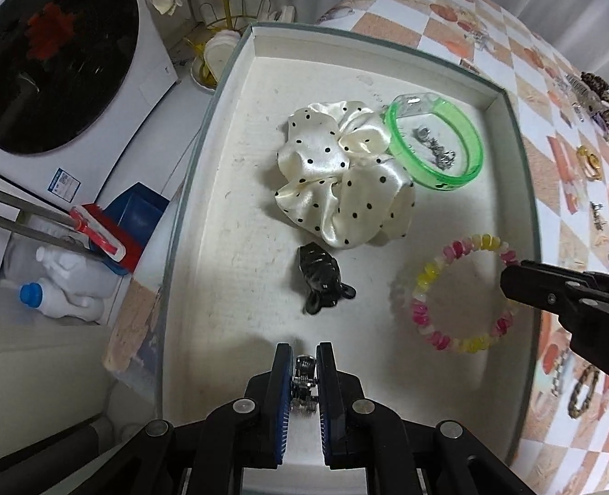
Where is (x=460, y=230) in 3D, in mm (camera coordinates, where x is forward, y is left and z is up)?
(166, -102, 13)

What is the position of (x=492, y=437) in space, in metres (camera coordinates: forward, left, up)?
(0.128, -0.131, -0.125)

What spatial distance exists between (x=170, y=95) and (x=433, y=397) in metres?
1.10

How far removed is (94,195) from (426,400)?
94.4cm

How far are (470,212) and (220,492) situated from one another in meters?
0.20

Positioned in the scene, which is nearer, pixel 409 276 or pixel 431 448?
pixel 431 448

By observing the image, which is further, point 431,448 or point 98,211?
point 98,211

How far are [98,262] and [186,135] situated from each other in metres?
0.47

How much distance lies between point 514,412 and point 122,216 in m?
0.91

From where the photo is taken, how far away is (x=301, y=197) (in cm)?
13.6

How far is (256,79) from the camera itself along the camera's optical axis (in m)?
0.18

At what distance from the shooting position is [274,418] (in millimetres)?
68

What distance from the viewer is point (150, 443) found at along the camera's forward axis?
0.166ft

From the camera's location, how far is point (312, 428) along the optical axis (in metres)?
0.14

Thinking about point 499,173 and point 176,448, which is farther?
point 499,173

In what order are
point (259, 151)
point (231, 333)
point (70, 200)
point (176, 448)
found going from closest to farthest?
point (176, 448)
point (231, 333)
point (259, 151)
point (70, 200)

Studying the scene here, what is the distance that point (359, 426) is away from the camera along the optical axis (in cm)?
6.6

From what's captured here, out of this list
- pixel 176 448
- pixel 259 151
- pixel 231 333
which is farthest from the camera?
pixel 259 151

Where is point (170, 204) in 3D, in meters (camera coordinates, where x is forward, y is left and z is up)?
(0.171, 0.088, 0.030)

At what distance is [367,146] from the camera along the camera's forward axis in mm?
148

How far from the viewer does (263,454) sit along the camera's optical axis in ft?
0.19

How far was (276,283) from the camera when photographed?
0.497 feet

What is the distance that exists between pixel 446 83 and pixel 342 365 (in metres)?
0.23
